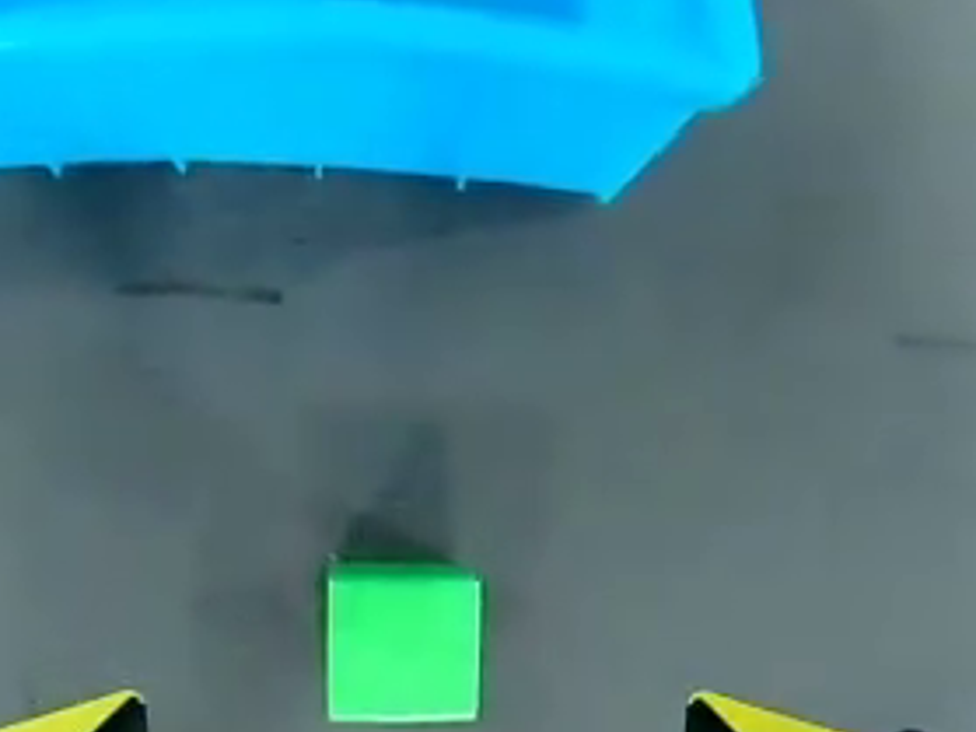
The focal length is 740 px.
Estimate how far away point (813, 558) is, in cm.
17.7
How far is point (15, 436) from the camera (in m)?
0.15
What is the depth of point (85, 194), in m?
0.16
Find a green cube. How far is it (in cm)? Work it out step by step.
Pixel: (400, 618)
Endpoints: (327, 642), (481, 642)
Apparent size = 481 - 327 = 154 px
Actual size ≈ 2.9 cm
Distance from the camera = focal length · actual size / apparent size = 740 · 2.9 / 154 = 13.9 cm
